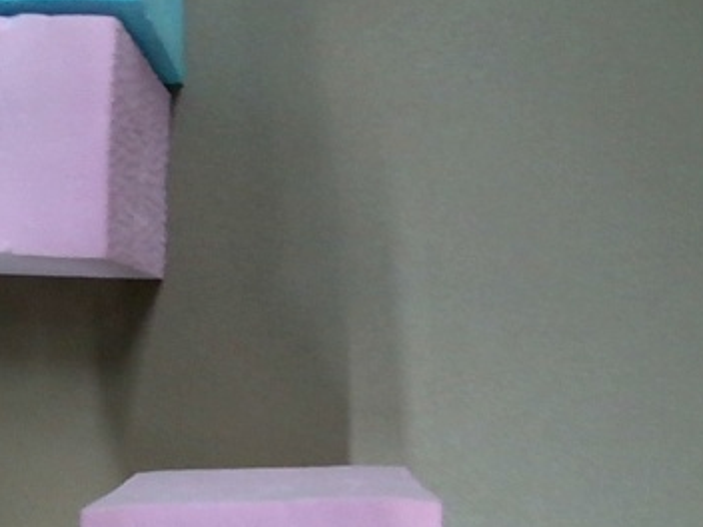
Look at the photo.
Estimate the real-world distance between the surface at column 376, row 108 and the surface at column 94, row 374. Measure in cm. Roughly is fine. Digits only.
12
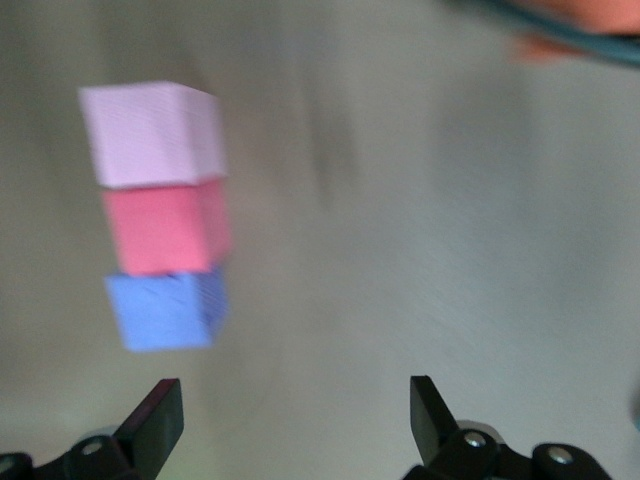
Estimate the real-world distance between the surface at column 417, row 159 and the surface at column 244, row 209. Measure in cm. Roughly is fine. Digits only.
14
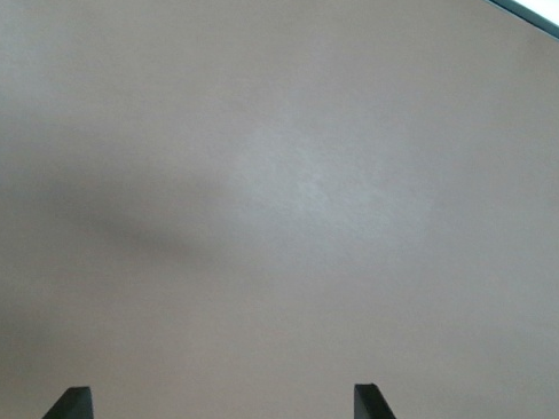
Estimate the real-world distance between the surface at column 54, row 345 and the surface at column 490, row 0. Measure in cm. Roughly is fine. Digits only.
60
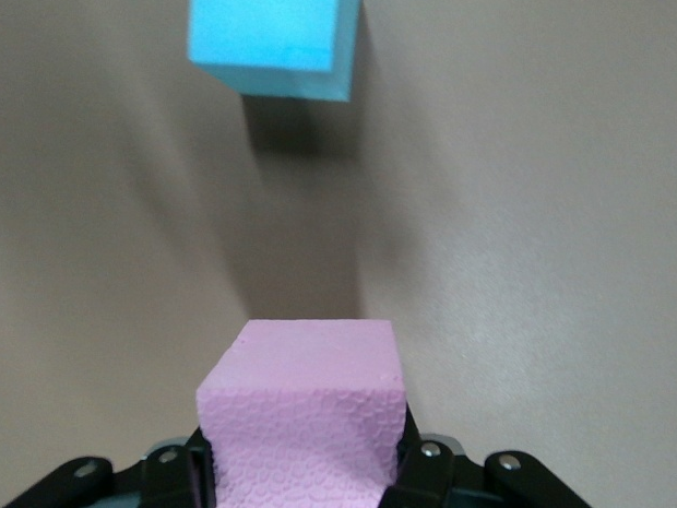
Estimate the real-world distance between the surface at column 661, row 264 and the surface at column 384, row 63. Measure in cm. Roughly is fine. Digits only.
18
